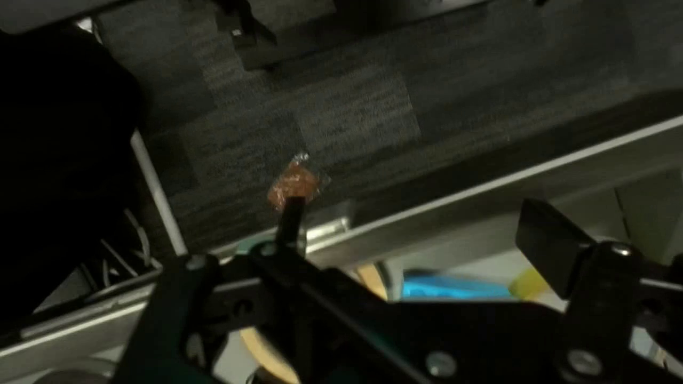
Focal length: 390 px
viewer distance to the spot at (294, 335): 0.099 metres
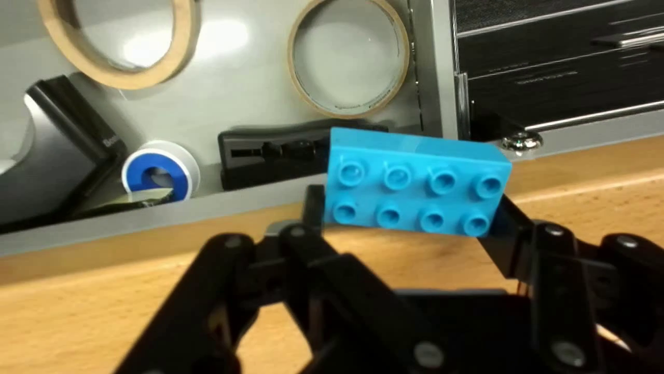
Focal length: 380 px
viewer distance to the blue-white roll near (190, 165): 0.334 metres
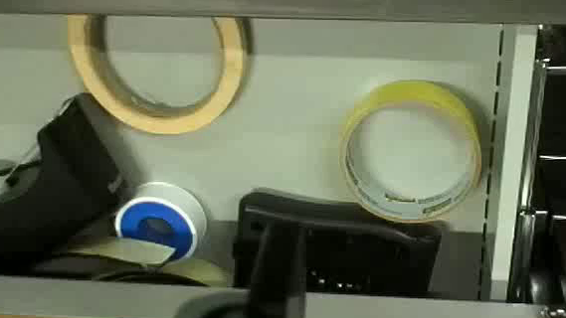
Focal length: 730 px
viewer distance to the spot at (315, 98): 0.461 metres
